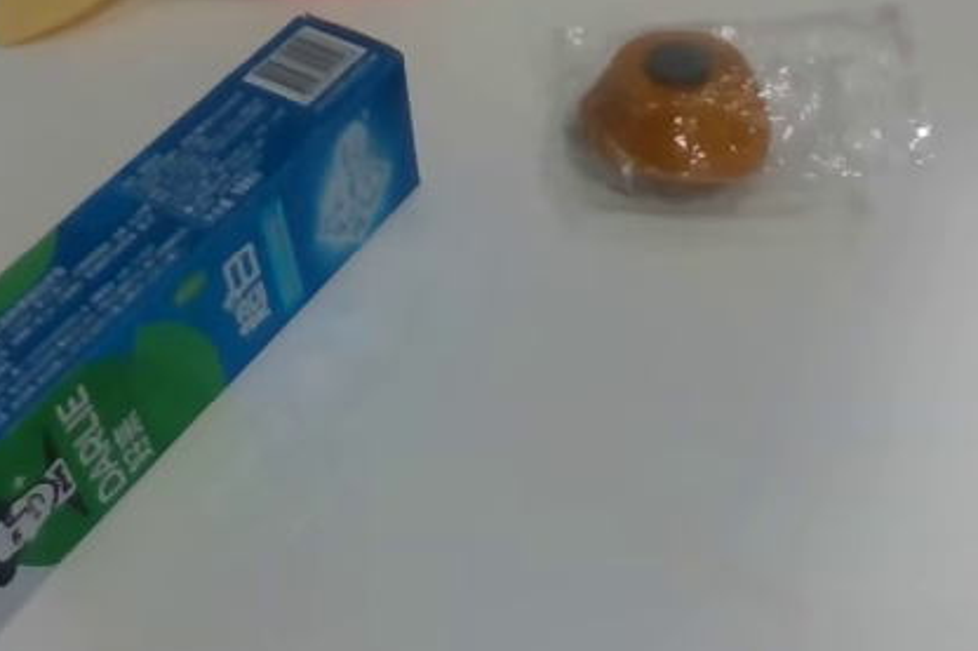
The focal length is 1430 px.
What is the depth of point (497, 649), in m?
0.42
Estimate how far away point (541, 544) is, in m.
0.44
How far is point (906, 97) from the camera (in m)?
0.59
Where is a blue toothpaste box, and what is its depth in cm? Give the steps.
Location: (81, 363)
Edge pixels: (39, 242), (208, 402)
Size in pixels = √((208 - 39)² + (402 - 242)²) = 233 px
Actual size ≈ 6.8 cm
Depth = focal length · actual size / size in pixels = 1430 · 6.8 / 233 = 41.7 cm
